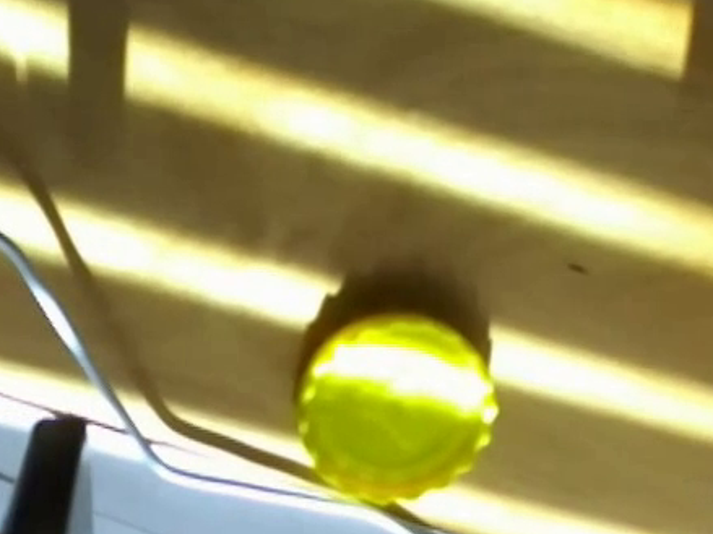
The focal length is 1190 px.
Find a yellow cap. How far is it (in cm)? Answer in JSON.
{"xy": [398, 388], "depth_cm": 18.7}
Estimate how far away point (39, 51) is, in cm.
17.2
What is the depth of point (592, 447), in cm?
20.0
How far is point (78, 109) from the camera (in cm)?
17.5
